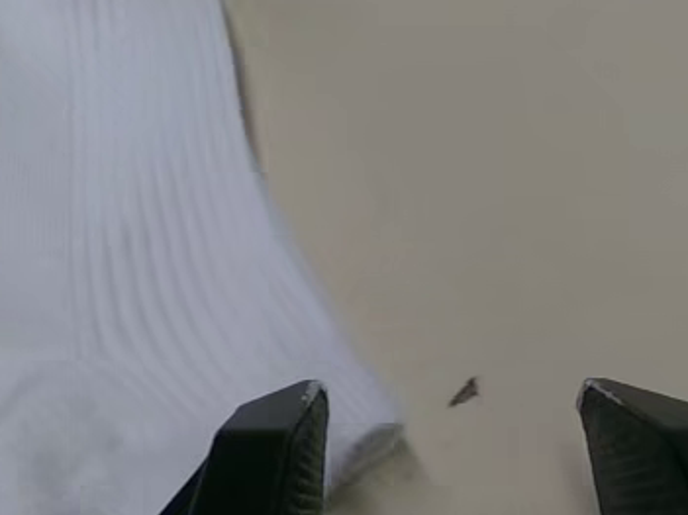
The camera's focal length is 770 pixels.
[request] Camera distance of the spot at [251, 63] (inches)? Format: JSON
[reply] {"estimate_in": 7.4}
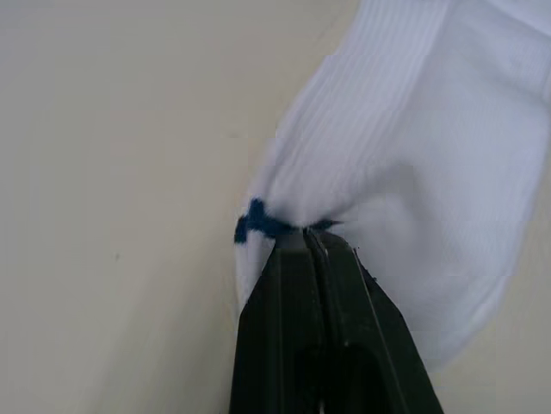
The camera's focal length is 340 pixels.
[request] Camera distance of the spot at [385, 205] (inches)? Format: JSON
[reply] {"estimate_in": 3.7}
